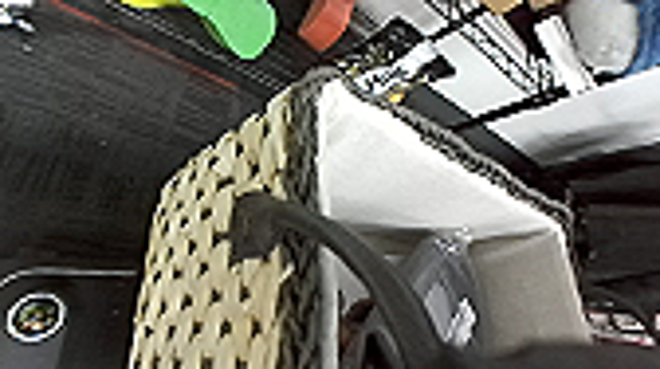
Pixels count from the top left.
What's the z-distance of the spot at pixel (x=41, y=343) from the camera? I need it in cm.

40.8 centimetres.

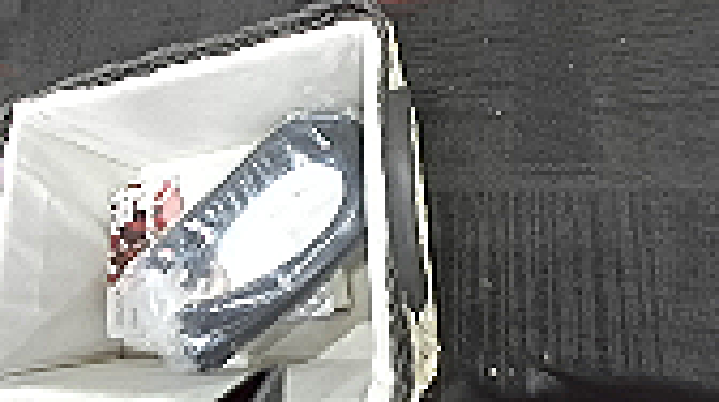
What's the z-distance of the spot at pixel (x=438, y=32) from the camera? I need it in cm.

43.2 centimetres.

